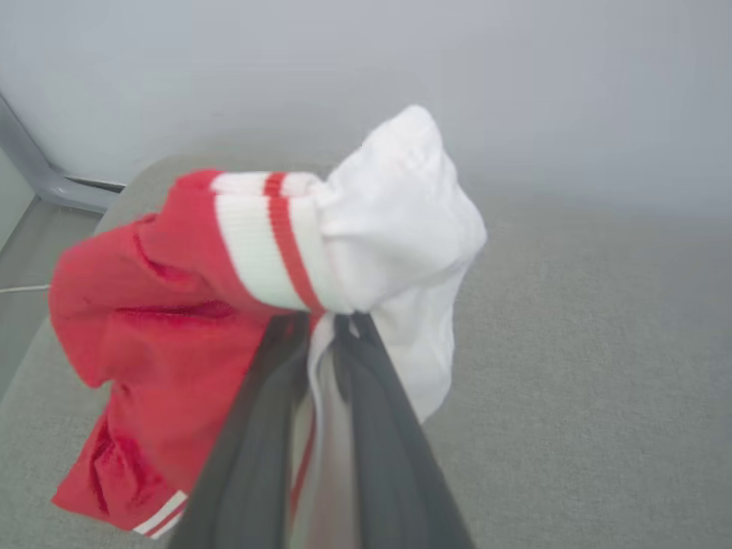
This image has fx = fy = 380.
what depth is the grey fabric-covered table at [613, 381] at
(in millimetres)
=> 304
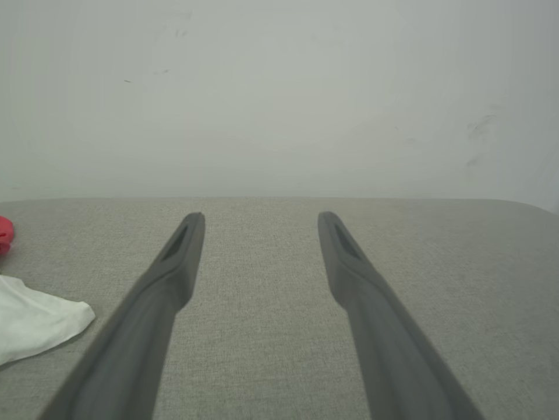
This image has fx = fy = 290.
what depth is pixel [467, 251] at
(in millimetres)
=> 383
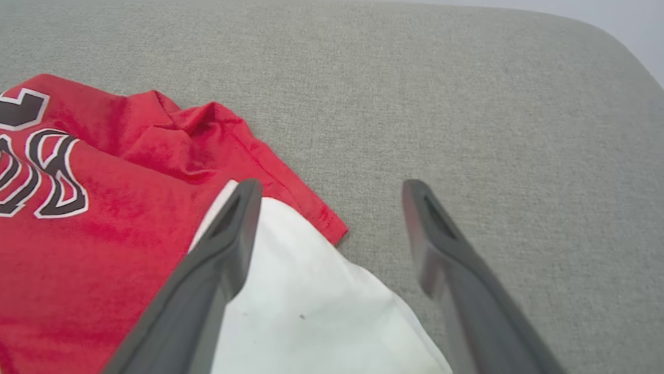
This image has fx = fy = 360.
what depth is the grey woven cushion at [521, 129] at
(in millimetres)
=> 267
